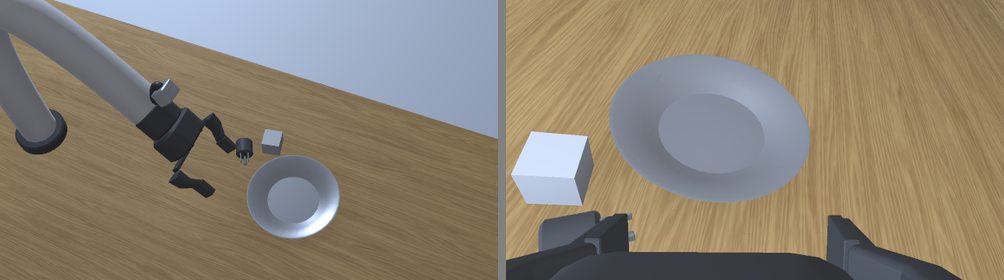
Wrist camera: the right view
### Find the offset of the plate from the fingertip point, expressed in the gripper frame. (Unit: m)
left: 0.023 metres, up: 0.038 metres, forward: 0.119 metres

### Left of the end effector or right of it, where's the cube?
left

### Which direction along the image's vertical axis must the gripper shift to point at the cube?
up

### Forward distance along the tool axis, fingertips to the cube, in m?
~0.037 metres

